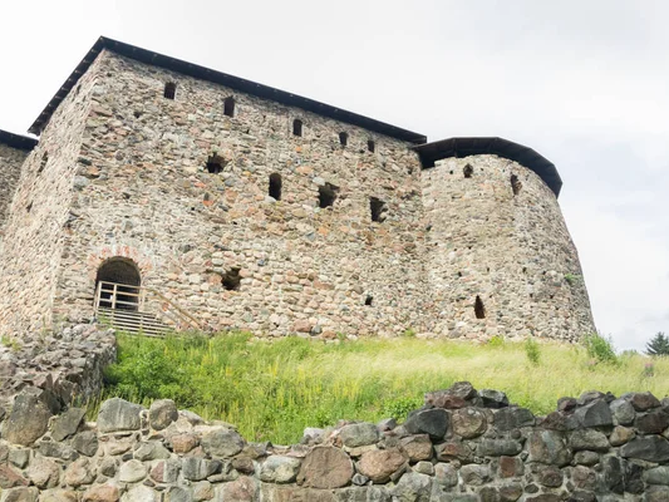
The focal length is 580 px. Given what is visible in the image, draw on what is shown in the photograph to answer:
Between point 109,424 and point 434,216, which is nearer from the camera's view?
point 109,424

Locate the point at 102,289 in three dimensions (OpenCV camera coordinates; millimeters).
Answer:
(-5639, 930, 14192)

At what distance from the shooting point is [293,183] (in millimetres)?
18057

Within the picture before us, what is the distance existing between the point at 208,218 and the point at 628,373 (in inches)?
452

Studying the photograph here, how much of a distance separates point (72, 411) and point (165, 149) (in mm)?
11799

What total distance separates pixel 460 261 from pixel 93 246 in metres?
11.4

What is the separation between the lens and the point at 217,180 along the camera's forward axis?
54.9 feet

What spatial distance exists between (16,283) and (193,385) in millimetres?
8639

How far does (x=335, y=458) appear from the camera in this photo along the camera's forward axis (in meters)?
5.62

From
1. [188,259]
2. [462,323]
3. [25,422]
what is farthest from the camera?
[462,323]

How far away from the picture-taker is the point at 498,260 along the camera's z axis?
1922 centimetres

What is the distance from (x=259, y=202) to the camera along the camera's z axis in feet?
56.2

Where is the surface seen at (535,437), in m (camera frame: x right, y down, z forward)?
(2.09, 1.94, 6.05)

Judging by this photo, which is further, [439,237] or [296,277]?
[439,237]

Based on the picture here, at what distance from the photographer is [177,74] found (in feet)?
57.9

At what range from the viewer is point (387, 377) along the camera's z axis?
38.5 ft

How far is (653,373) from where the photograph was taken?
47.8 feet

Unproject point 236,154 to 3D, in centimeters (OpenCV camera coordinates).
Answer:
(-291, -286, 1735)

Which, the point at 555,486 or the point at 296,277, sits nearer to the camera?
the point at 555,486

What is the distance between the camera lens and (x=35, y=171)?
17.7 meters

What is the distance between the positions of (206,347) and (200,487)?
8601 mm

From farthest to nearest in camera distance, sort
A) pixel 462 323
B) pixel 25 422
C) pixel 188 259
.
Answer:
pixel 462 323, pixel 188 259, pixel 25 422

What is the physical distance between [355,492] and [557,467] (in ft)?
7.10
